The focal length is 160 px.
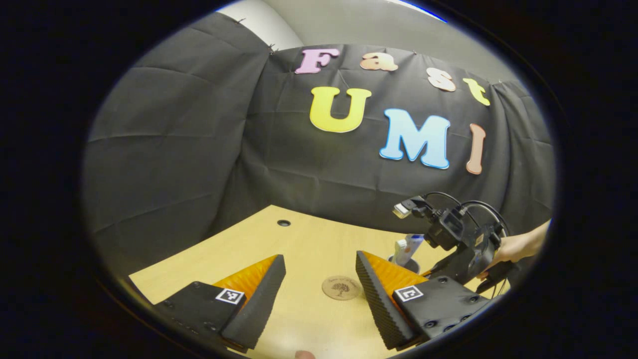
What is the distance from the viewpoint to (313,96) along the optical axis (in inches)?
36.06

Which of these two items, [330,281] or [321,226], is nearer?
[330,281]

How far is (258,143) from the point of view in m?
0.976

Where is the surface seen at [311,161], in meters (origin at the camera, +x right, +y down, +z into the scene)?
(-0.058, -0.142, 0.929)

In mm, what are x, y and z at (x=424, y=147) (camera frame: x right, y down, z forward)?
(638, -248, 820)

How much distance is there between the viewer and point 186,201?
2.323 ft

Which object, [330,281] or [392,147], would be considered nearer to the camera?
[330,281]

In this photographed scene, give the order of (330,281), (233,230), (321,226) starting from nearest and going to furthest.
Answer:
(330,281) < (233,230) < (321,226)

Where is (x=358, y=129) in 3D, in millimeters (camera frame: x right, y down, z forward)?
(219, -361, 878)

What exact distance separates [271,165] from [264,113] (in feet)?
1.432

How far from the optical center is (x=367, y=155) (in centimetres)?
87.9

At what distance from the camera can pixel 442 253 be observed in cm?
55.4

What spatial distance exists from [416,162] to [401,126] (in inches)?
10.28

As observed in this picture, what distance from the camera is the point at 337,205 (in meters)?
0.913

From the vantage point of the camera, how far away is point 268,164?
3.180 ft

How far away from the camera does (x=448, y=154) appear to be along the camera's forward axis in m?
0.771

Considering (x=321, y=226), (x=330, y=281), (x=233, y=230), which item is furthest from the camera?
(x=321, y=226)

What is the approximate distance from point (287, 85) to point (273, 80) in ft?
0.504

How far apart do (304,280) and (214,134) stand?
3.409 feet

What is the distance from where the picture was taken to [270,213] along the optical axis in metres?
0.814

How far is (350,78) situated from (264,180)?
980 mm

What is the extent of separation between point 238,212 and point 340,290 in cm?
94.0

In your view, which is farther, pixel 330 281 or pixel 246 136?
pixel 246 136
